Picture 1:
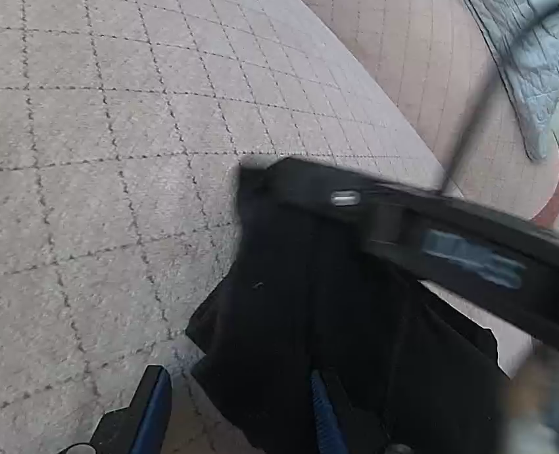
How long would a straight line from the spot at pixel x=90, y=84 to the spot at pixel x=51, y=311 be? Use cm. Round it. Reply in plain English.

A straight line from the spot at pixel x=90, y=84 to the spot at pixel x=51, y=311 would be 10cm long.

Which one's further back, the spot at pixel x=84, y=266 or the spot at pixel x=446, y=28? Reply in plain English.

When the spot at pixel x=84, y=266 and the spot at pixel x=446, y=28 are compared by camera distance, the farther is the spot at pixel x=446, y=28.

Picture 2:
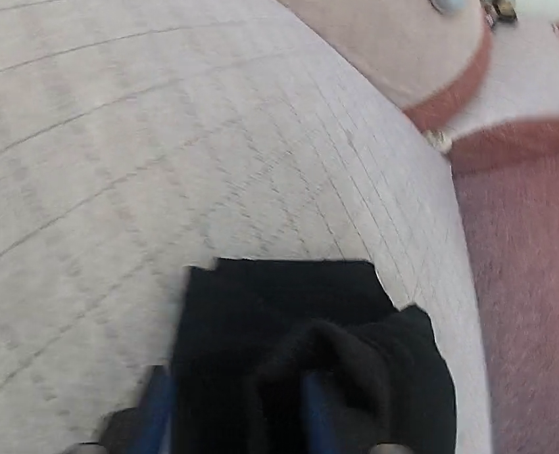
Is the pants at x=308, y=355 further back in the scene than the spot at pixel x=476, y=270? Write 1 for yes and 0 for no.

0

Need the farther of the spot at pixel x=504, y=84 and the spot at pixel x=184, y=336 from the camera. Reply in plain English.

Ranking the spot at pixel x=504, y=84 and the spot at pixel x=184, y=336 by depth, the farther comes out as the spot at pixel x=504, y=84.

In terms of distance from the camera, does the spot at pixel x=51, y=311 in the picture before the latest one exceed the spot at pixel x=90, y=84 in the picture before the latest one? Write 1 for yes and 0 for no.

0

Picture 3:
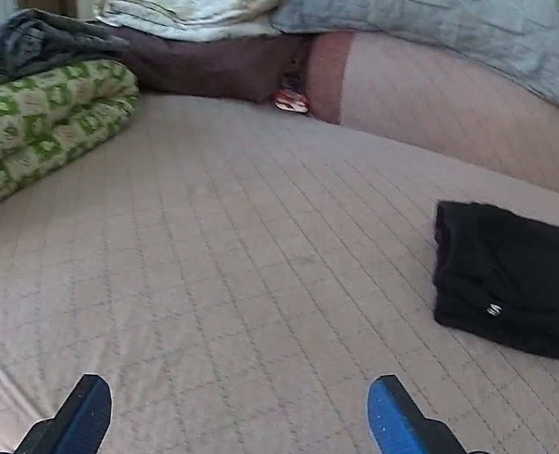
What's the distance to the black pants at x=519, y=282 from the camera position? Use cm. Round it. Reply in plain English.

In this image, the depth of the black pants at x=519, y=282 is roughly 32cm.

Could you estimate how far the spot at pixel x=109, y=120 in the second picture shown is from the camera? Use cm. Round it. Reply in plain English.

The spot at pixel x=109, y=120 in the second picture shown has a depth from the camera of 17cm.

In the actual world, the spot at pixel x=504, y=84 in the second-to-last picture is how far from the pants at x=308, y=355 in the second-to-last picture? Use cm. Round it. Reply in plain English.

The distance from the spot at pixel x=504, y=84 in the second-to-last picture to the pants at x=308, y=355 in the second-to-last picture is 70cm.

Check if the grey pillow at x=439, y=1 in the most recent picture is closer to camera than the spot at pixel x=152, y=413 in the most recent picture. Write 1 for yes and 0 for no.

0

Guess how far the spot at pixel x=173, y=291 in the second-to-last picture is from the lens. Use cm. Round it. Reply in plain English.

The spot at pixel x=173, y=291 in the second-to-last picture is at a depth of 16cm.

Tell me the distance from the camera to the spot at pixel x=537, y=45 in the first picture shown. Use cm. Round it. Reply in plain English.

The depth of the spot at pixel x=537, y=45 in the first picture shown is 43cm.

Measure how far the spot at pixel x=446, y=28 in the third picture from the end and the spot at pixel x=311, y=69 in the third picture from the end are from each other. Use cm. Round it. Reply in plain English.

A straight line from the spot at pixel x=446, y=28 in the third picture from the end to the spot at pixel x=311, y=69 in the third picture from the end would be 27cm long.

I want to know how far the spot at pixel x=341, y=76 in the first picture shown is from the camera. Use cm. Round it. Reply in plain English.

The image puts the spot at pixel x=341, y=76 in the first picture shown at a depth of 39cm.

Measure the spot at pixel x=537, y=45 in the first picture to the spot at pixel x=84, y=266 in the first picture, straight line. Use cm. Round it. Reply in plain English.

The real-world distance between the spot at pixel x=537, y=45 in the first picture and the spot at pixel x=84, y=266 in the first picture is approximately 59cm.

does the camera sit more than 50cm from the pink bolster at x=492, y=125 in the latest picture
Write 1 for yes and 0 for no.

1

